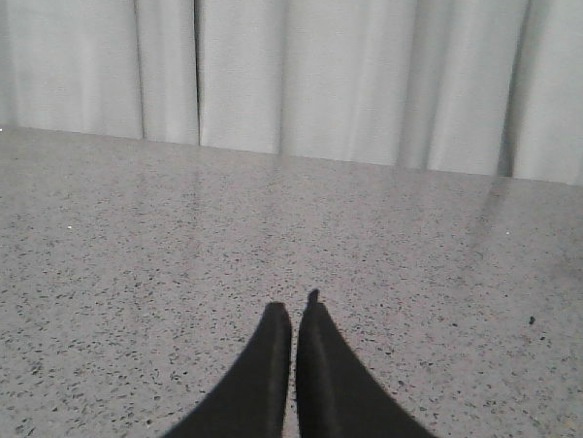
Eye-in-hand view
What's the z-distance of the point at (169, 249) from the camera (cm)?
36.1 cm

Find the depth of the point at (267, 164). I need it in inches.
22.8 in

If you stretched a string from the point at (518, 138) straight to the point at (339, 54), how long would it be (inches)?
10.3 in

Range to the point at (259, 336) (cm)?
9.5 cm

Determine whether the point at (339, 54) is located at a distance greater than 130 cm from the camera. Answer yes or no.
No

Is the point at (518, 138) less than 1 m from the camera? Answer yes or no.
Yes

